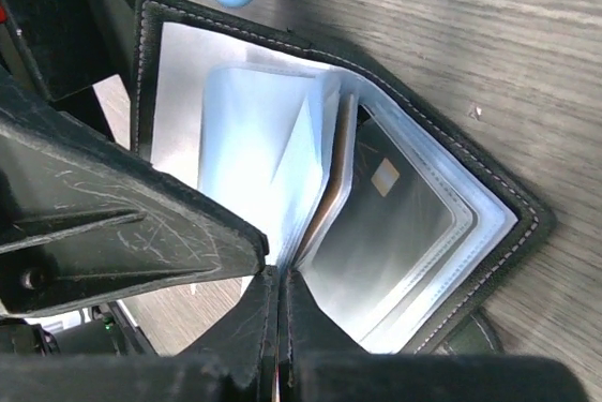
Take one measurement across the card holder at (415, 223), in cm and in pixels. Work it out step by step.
Physical span ≈ 15.6 cm
Edges: (136, 0), (483, 300)
Span in pixels = √((483 − 136)² + (300 − 0)²) = 459 px
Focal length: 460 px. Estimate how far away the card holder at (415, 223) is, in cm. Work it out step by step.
Distance from the camera = focal length × physical span ÷ span in pixels = 460 × 15.6 ÷ 459 = 15.6 cm
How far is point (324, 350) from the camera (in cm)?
8.1
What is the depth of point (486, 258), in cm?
13.2
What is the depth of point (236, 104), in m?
0.161
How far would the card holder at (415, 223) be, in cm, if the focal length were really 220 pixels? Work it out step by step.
Distance from the camera = focal length × physical span ÷ span in pixels = 220 × 15.6 ÷ 459 = 7.5 cm
